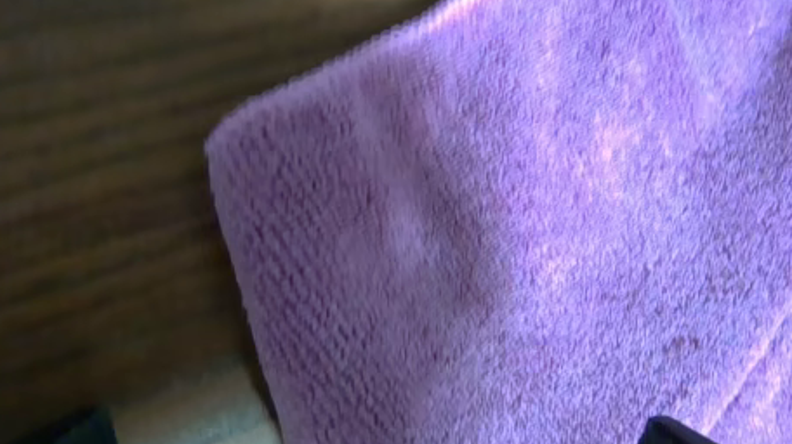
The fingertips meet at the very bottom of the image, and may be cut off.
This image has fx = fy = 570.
> Tell me the horizontal and vertical moves to align the end effector with the mauve cloth seen at (568,207). Measure in millimeters.
right by 49 / up by 20
> Determine the axial distance between the fingertips and the mauve cloth seen at (568,207). Measure in millimeters. Number only.
56
